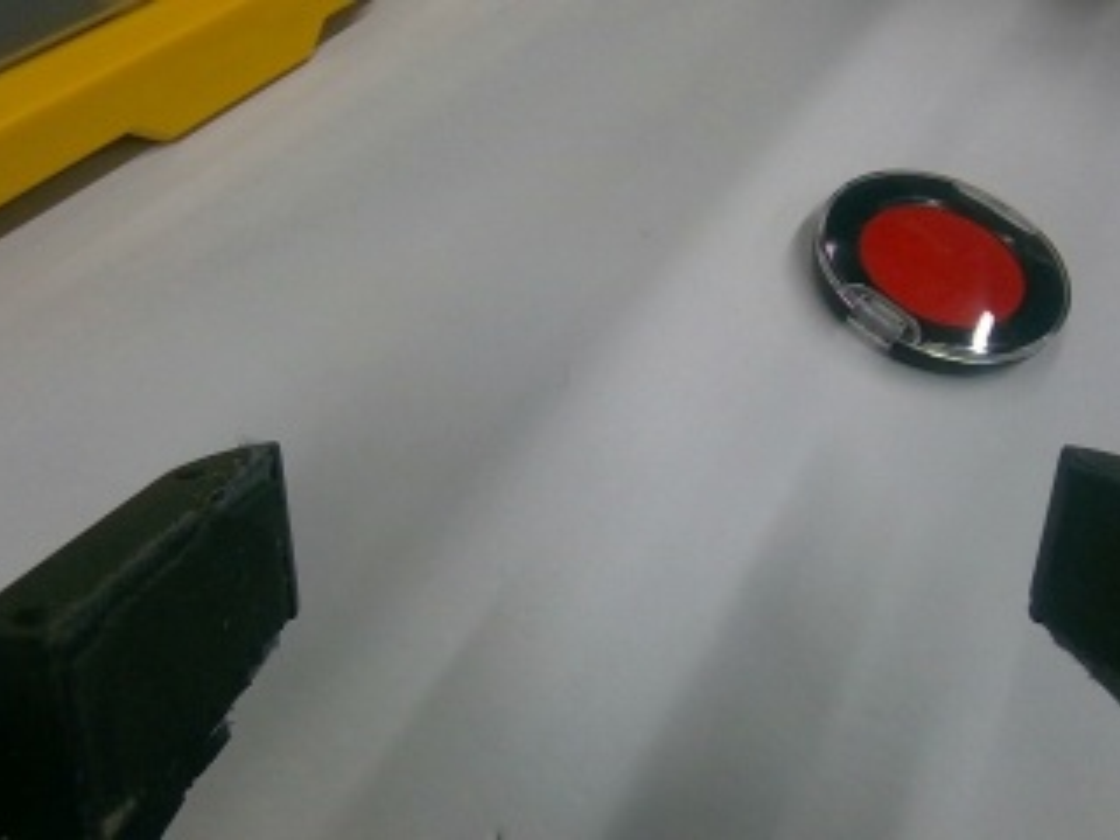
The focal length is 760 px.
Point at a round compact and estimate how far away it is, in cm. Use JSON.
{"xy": [943, 271], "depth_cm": 18.2}
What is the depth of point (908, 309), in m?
0.174
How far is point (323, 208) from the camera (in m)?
0.187
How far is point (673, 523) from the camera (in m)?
0.149
